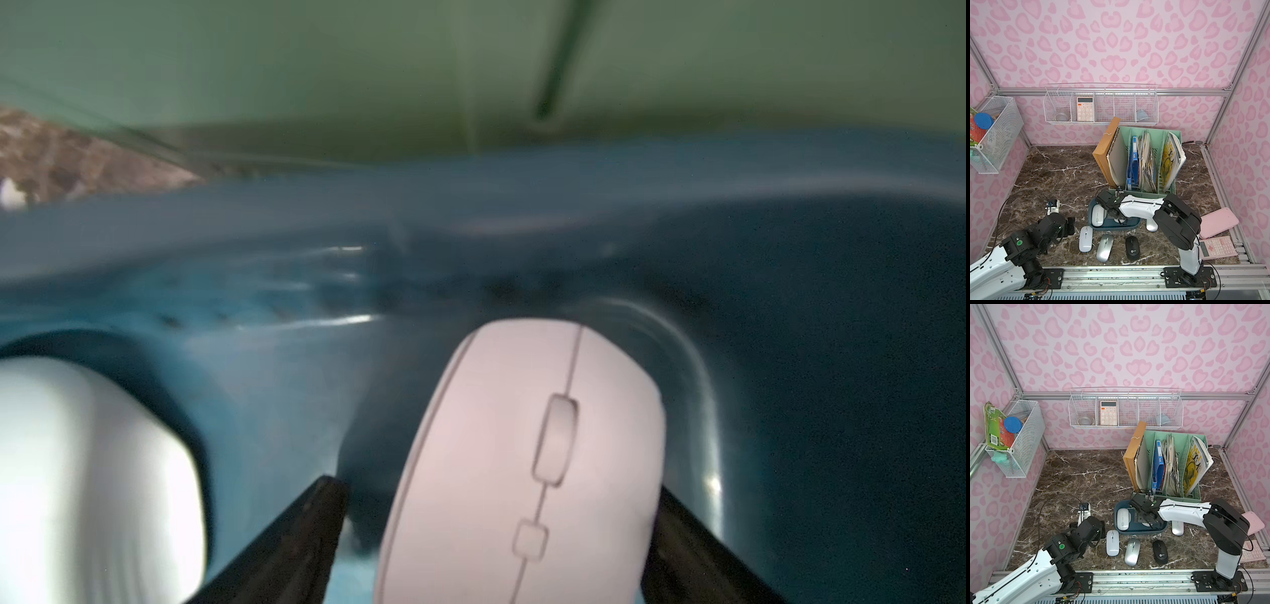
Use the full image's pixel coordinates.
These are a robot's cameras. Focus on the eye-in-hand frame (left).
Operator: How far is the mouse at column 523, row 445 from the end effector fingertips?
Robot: 0.039 metres
